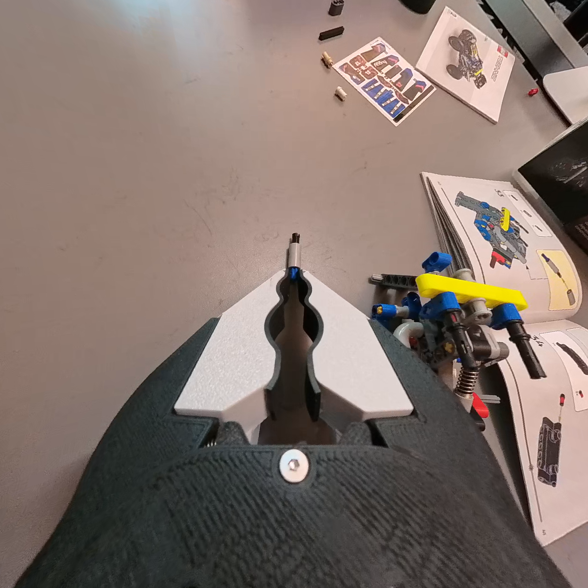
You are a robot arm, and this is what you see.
- depth of the grey sleeve seen at (x=295, y=256): 6 inches
- farther one between point (x=159, y=326) and the yellow beam seen at (x=471, y=292): point (x=159, y=326)
- the open instruction booklet seen at (x=525, y=254) camera distance: 7 inches
- estimated depth of point (x=346, y=168): 8 inches
